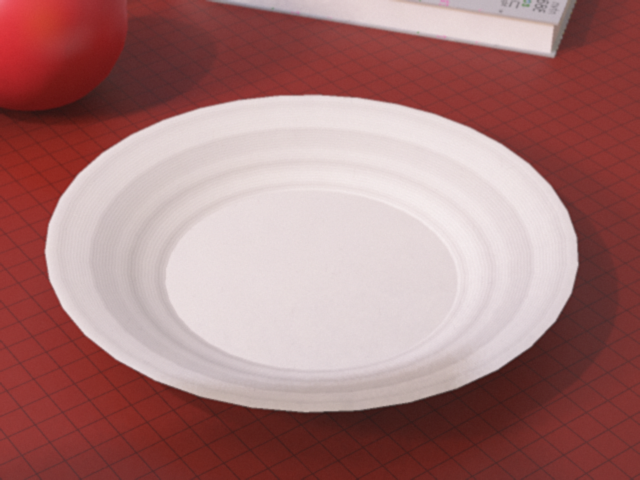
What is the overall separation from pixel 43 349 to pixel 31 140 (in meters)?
0.123

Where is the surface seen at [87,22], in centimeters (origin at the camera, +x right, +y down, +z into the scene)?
(-8.5, -7.9, 54.0)

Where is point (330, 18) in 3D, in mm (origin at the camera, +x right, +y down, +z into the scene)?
(5, -96, 639)

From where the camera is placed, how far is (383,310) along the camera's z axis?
1.553ft

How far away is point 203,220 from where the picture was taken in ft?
1.679

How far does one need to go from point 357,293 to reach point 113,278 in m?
0.079

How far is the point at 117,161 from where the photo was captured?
0.512 m

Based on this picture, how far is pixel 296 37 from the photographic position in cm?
62.7

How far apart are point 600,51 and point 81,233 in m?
0.252

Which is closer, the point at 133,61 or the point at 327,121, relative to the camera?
the point at 327,121

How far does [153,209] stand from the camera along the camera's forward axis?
19.93 inches

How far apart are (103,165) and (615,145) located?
19.5 cm

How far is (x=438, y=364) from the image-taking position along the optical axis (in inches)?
17.26

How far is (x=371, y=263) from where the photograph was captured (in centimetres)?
49.3

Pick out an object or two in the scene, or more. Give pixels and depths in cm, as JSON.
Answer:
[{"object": "plate", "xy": [311, 253], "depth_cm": 49.7}]

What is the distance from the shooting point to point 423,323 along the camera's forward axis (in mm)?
469

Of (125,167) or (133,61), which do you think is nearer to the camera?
(125,167)

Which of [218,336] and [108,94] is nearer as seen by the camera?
[218,336]
